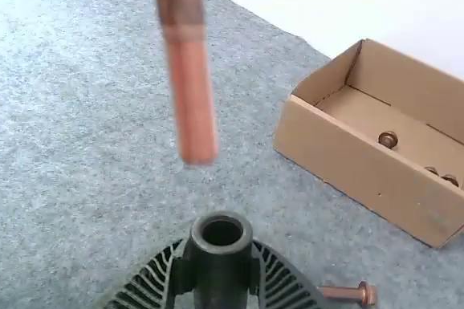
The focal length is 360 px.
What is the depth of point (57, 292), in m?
0.25
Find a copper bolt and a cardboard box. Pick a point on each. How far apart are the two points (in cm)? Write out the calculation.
Copper bolt: pixel (388, 139), depth ≈ 39.7 cm
Cardboard box: pixel (373, 91), depth ≈ 47.5 cm
Gap across the image ≈ 7.4 cm
Depth gap = 47.5 - 39.7 = 7.8 cm
Distance = √(gap across the image² + depth gap²) = √(7.4² + 7.8²) = 10.8 cm
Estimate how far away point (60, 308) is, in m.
0.25
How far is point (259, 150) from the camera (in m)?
0.38
